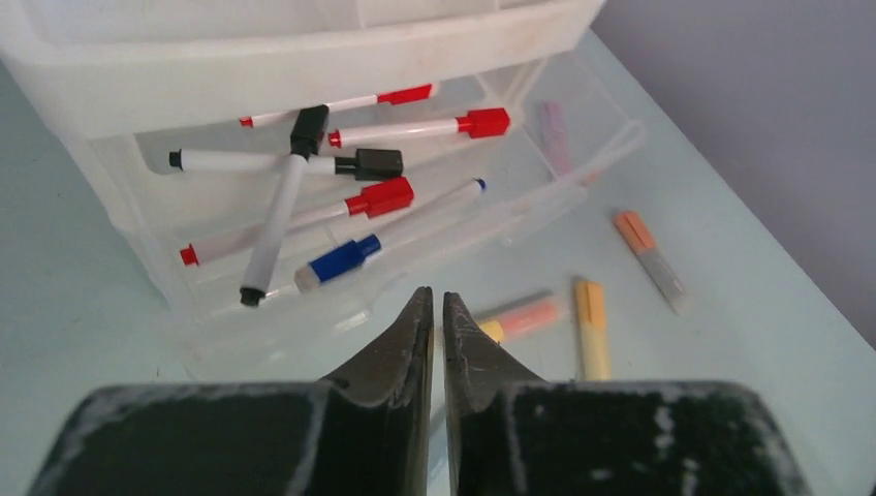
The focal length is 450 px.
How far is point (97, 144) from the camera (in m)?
0.15
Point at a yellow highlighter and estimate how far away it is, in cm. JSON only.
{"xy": [588, 289], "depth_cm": 39.8}
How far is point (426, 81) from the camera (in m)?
0.19
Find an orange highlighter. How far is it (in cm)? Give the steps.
Location: (630, 226)
Edges: (622, 213), (686, 309)
Span in the image = sqrt((686 - 622)**2 + (309 - 213)**2) = 115 px
Actual span ~ 11.4 cm
Distance = focal length * actual span / span in the image = 450 * 11.4 / 115 = 44.6 cm
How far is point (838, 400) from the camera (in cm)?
45.5
